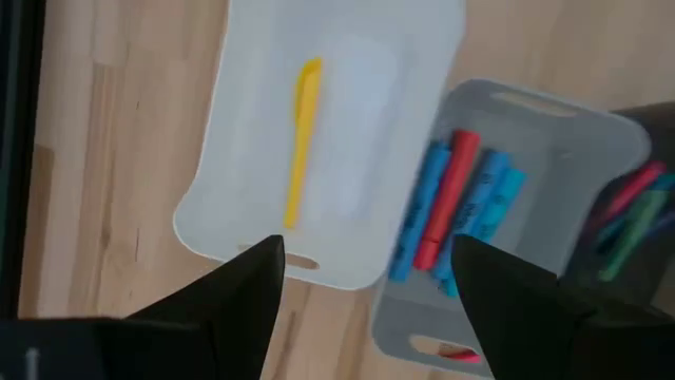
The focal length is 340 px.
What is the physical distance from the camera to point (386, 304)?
1.023ft

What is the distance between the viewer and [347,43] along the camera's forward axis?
262 millimetres

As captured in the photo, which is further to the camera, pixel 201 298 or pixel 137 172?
pixel 137 172

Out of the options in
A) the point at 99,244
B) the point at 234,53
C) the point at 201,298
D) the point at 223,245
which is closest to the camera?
the point at 201,298

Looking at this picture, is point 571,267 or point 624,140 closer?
point 624,140

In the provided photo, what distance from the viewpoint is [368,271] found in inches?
8.58

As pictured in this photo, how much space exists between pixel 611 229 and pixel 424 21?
0.239 metres

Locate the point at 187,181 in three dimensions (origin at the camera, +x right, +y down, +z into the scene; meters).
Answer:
(-0.127, -0.010, 0.283)

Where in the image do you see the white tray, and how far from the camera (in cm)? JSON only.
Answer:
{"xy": [315, 137], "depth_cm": 27.6}

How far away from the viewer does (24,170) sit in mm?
269

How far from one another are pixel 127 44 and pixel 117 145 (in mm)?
78

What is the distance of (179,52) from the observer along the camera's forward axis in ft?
0.860

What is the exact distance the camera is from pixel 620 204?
289 millimetres

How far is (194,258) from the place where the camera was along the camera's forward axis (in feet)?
0.975

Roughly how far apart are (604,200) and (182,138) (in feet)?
1.187

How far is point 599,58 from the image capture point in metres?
0.271

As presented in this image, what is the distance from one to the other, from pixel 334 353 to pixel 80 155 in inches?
10.98

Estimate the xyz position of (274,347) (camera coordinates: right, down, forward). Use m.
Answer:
(-0.062, 0.145, 0.319)
